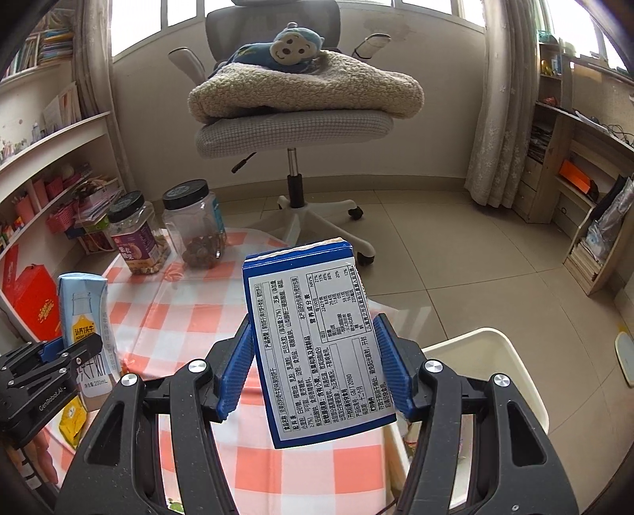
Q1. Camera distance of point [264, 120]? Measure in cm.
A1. 43

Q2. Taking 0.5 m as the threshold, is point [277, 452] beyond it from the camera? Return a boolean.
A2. false

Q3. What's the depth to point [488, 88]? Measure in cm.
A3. 75

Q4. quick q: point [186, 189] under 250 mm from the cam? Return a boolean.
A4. false

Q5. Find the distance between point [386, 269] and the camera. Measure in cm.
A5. 81

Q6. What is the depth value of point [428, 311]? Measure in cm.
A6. 66

